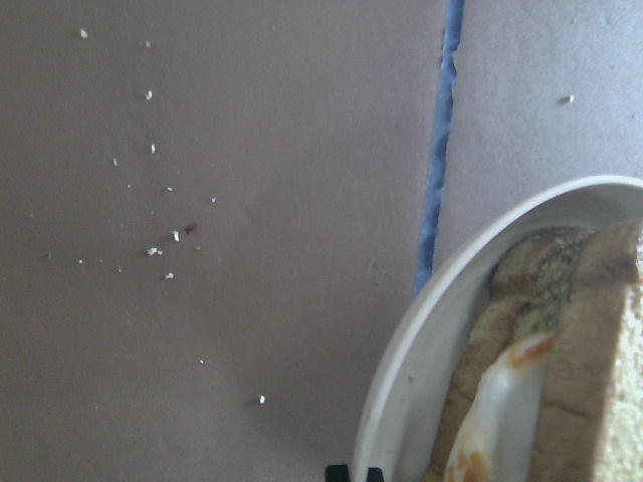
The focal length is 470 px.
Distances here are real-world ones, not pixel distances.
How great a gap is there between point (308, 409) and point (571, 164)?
7.52 inches

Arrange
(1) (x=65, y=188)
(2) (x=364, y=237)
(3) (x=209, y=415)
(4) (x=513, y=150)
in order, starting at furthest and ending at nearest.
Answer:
(4) (x=513, y=150)
(2) (x=364, y=237)
(3) (x=209, y=415)
(1) (x=65, y=188)

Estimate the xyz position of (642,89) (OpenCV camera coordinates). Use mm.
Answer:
(188, -91, 273)

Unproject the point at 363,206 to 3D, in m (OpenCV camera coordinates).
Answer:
(0.018, -0.017, 0.210)

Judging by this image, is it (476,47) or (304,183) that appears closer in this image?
(304,183)

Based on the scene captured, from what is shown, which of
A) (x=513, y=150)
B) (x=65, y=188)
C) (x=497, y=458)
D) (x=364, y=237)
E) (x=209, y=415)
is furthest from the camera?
(x=513, y=150)

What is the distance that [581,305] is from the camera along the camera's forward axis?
0.148 metres

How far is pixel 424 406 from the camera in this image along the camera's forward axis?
0.172 meters

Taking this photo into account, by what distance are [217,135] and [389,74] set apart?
8.3 cm

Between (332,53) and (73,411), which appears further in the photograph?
(332,53)

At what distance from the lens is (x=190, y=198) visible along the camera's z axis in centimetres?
18.1

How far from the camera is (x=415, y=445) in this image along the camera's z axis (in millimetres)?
170

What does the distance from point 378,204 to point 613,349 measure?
0.359 feet

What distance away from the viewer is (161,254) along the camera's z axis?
0.587 feet

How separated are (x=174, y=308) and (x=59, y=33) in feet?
0.347

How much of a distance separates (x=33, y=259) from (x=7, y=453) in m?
0.070

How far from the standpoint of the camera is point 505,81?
0.771ft

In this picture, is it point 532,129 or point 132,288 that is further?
point 532,129

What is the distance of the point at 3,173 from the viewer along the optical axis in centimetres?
15.8

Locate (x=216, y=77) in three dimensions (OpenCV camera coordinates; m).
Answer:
(-0.041, -0.065, 0.181)

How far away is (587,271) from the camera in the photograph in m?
0.152

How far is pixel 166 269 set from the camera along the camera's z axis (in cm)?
18.0

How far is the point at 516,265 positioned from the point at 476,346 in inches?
1.34
